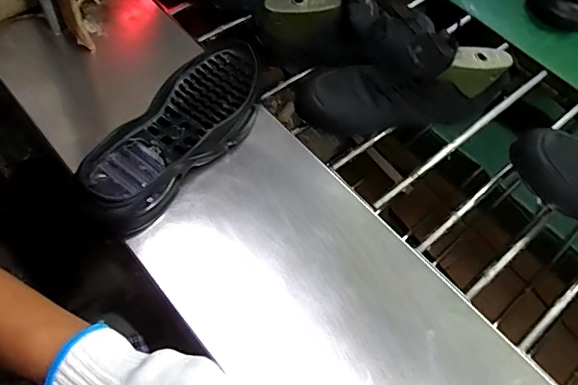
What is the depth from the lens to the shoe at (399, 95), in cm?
56.1
